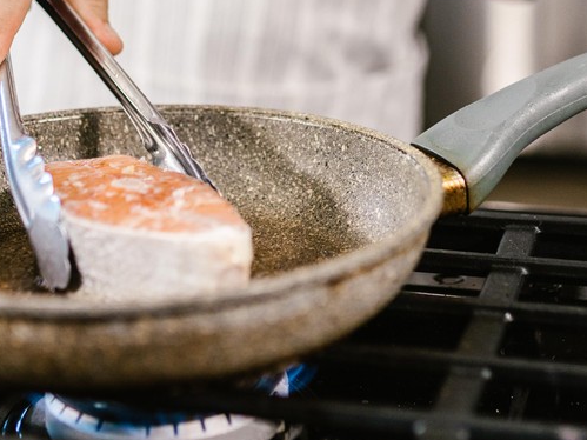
Straight-line distance, the pan rim at (140,308) to the spot at (462,372): 6 in.
Weighing the metal tongs at (32,160) against the pan rim for camera distance, the nearer is the pan rim.
The actual distance between the frying pan at (261,164) and the metal tongs at (32,160) is close to 6 in.
The spot at (462,372) is at a depth of 34 in.
Between the frying pan and the salmon steak, the object deeper in the scene is the frying pan.
From the look of it, the spot at (33,197) is 37 in from the camera.
From where the picture was taken, the spot at (154,244) is about 35 in away.
Relative to the camera, the spot at (354,179) sits at a depth of 40 in.
